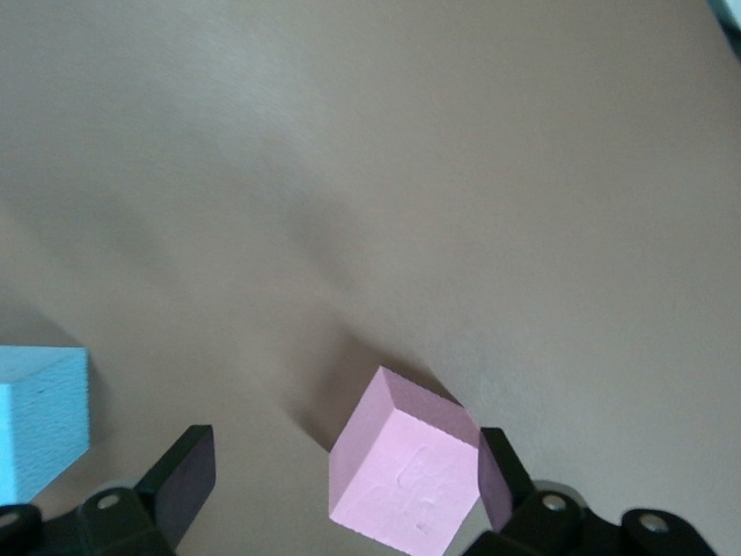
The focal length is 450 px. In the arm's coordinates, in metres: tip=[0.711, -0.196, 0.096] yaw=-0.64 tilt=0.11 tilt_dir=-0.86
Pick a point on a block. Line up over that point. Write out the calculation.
Block: at (405, 452)
Where the gripper would land: (338, 370)
Offset right in the image ≈ 0.029 m
Offset up in the image ≈ -0.022 m
Image right, in the arm's axes = (cos(yaw), sin(yaw)) = (cos(-0.64), sin(-0.64)) = (0.802, -0.597)
Image up, in the arm's axes = (-sin(yaw), cos(yaw)) = (0.597, 0.802)
Move = offset right · image right + offset up · image up = 0.029 · (0.802, -0.597) + (-0.022) · (0.597, 0.802) = (0.010, -0.035) m
Goal = tip + move = (0.711, -0.196) + (0.010, -0.035) = (0.721, -0.231) m
Length of the move = √(0.010² + (-0.035)²) = 0.036 m
Lined up before moving (within 0.02 m)? 0.036 ≥ 0.02, so no
